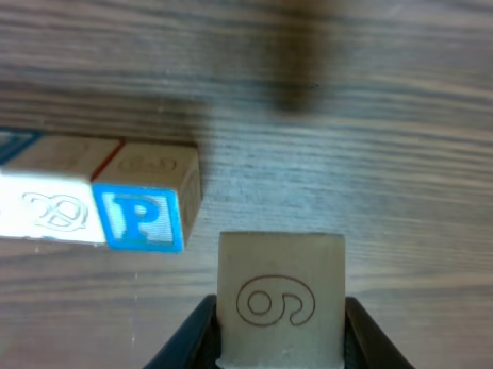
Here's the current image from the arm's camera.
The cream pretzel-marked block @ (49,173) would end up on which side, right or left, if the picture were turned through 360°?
Left.
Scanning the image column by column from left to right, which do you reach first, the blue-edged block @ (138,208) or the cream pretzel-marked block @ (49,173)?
The cream pretzel-marked block.
